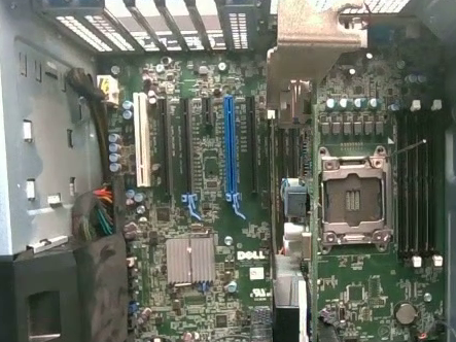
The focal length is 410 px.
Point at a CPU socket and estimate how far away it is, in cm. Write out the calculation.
Location: (354, 181)
Endpoints: (355, 157), (357, 243)
Size in the image = √((357 − 355)² + (243 − 157)²) = 86 px
Actual size ≈ 8.3 cm
Depth = focal length × actual size / size in the image = 410 × 8.3 / 86 = 39.6 cm
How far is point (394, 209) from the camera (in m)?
0.394
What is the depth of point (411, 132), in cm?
38.9
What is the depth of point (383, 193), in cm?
39.1
